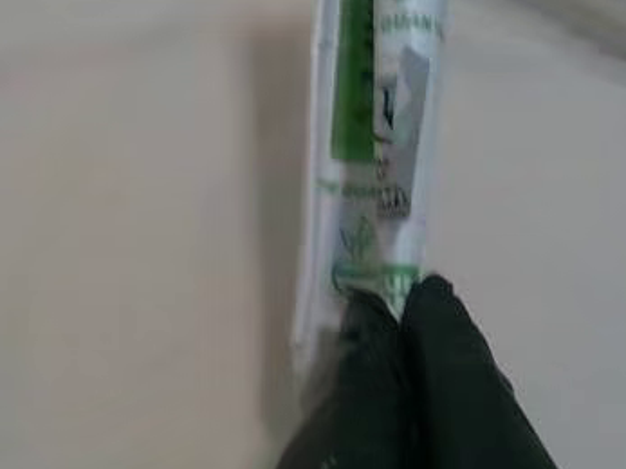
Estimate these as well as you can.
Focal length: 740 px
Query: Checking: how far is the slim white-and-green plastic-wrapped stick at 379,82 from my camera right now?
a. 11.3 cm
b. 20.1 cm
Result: a
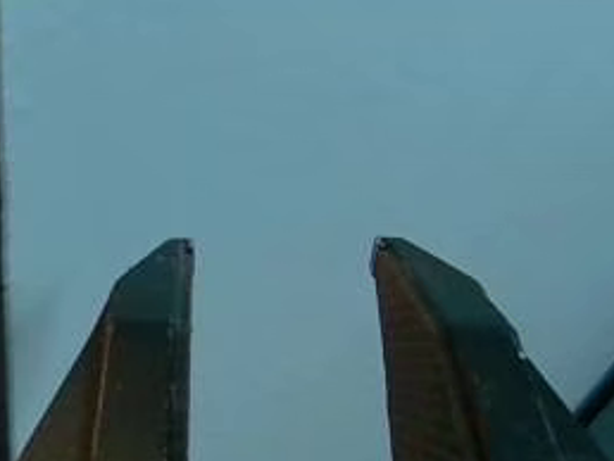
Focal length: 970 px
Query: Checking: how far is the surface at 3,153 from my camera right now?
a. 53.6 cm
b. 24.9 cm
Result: b
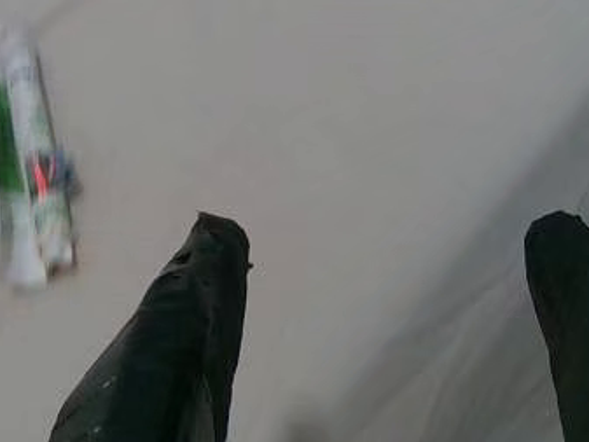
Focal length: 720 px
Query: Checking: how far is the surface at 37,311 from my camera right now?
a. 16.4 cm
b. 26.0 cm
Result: b
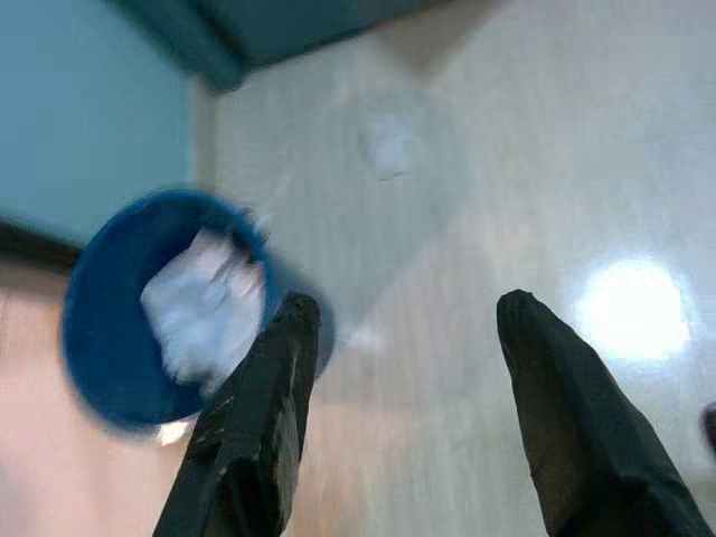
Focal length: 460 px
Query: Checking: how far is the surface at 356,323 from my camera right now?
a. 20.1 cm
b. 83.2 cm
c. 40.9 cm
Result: b
